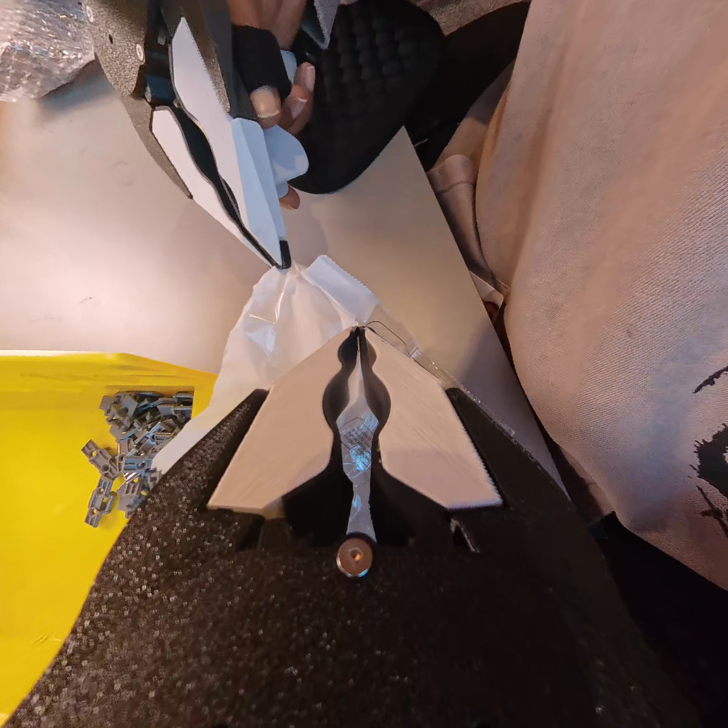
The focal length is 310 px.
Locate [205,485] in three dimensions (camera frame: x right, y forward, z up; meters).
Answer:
(-0.035, 0.068, -0.027)

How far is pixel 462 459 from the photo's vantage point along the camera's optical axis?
7.4 cm

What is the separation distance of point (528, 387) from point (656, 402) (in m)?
0.069

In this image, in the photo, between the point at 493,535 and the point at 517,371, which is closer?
the point at 493,535

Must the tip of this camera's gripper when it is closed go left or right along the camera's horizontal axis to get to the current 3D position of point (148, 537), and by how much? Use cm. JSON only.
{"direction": "left", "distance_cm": 4.1}

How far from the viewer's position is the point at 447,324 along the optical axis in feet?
0.756

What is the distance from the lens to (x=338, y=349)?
0.117 metres

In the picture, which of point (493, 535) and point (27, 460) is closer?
point (493, 535)

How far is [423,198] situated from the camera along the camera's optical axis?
0.807 feet

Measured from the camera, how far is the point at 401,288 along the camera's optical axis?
23.8cm

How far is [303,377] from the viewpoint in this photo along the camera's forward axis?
0.335 ft

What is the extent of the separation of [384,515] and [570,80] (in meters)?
0.249

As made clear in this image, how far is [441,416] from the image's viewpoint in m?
0.087

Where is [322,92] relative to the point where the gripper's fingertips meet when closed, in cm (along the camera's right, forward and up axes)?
(-3.3, 9.4, 20.5)

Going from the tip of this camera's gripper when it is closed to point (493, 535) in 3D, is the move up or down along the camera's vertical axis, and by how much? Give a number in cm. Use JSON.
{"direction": "down", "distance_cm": 4.8}

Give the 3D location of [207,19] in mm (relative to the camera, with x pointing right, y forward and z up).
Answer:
(-61, 119, 134)

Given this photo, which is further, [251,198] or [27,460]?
[27,460]

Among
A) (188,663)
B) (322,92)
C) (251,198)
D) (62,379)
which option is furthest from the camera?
(322,92)

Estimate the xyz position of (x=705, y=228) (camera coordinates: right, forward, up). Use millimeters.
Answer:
(107, 95, 42)

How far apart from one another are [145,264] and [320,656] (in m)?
0.320

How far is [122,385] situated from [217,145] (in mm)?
170

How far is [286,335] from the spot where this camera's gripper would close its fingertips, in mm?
40

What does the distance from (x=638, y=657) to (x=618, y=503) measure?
175 millimetres

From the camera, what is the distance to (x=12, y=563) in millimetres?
241

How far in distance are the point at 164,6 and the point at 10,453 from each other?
33.4 centimetres

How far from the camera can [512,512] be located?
6.4 cm

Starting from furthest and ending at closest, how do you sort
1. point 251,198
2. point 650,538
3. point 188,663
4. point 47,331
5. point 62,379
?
point 47,331 > point 62,379 > point 650,538 > point 251,198 > point 188,663
